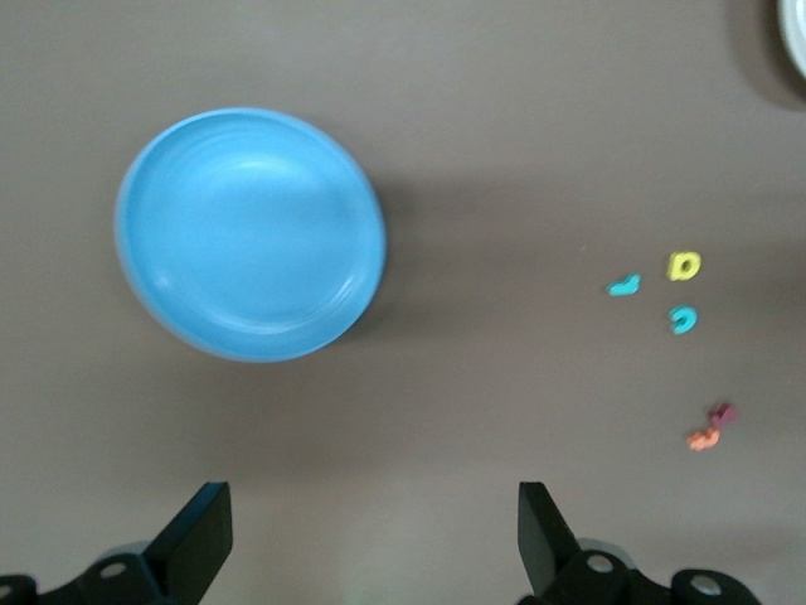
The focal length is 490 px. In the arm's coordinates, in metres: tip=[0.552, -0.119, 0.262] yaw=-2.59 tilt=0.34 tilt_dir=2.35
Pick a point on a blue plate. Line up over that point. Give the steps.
Blue plate: pixel (249, 238)
Where the gripper would land: (367, 259)
Gap right in the picture ~ -0.093 m
Gap up in the picture ~ 0.019 m
Picture right, in the arm's axes = (cos(yaw), sin(yaw)) = (cos(-2.59), sin(-2.59)) = (-0.852, -0.524)
Picture up, in the arm's axes = (-sin(yaw), cos(yaw)) = (0.524, -0.852)
Move = gap right * picture right + gap up * picture up = -0.093 * (-0.852, -0.524) + 0.019 * (0.524, -0.852) = (0.089, 0.033) m
Target = tip + move = (0.552, -0.119) + (0.089, 0.033) = (0.641, -0.086) m
Distance to move = sqrt(0.089**2 + 0.033**2) = 0.095 m
Lined up before moving (within 0.02 m)? 0.095 >= 0.02, so no
